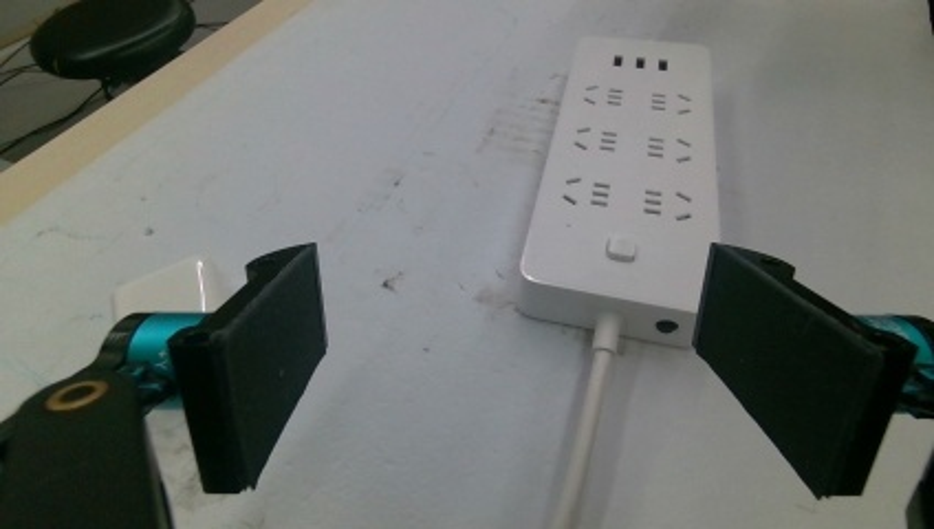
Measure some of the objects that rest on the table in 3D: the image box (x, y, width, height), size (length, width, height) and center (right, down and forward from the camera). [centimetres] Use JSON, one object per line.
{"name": "white power strip", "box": [520, 37, 200, 309], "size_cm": [21.2, 8.5, 3.0], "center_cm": [9.1, -5.6, 27.0]}

